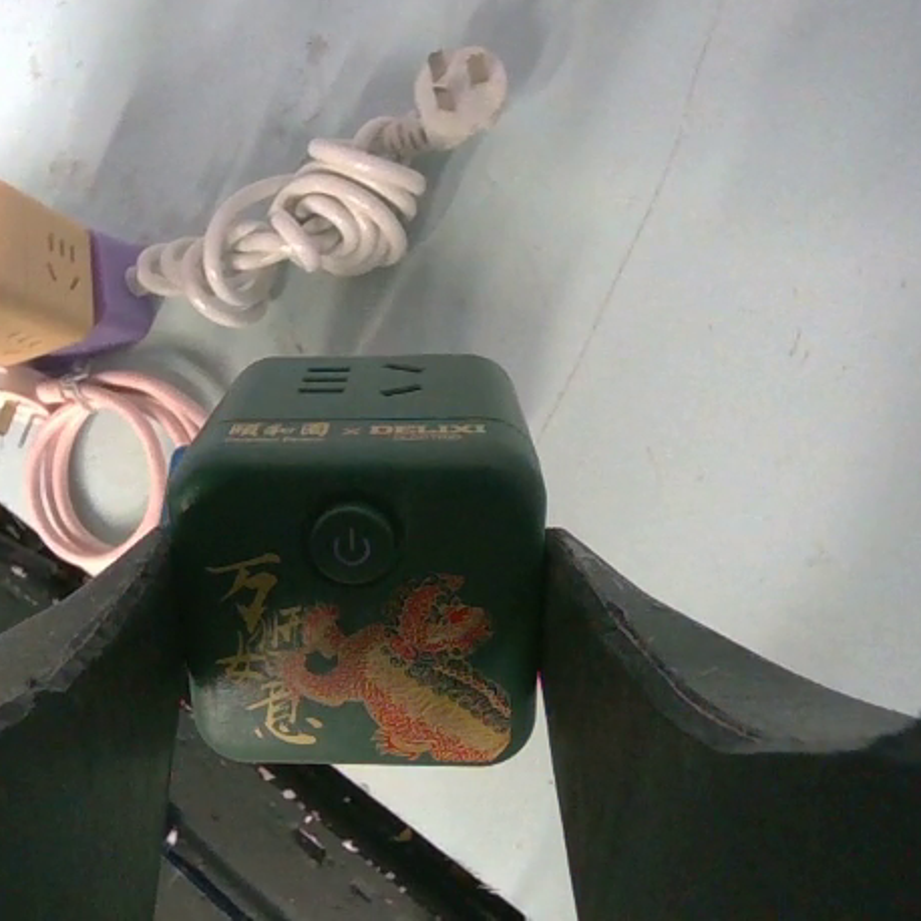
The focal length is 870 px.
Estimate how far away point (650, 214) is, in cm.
32.6
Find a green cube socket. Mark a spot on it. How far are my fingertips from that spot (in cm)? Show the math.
Where the fingertips would meet: pixel (362, 543), depth ≈ 14.9 cm
Green cube socket: pixel (356, 483), depth ≈ 12.4 cm
Ahead = object depth - fingertip depth = 12.4 - 14.9 = -2.5 cm
Right of the fingertips ≈ -0.1 cm
Down from the fingertips ≈ -1.2 cm
Straight-line distance = sqrt(ahead^2 + right^2 + down^2) = sqrt((-2.5)^2 + (-0.1)^2 + (-1.2)^2) = 2.8 cm
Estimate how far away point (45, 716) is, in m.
0.08
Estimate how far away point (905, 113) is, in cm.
29.5
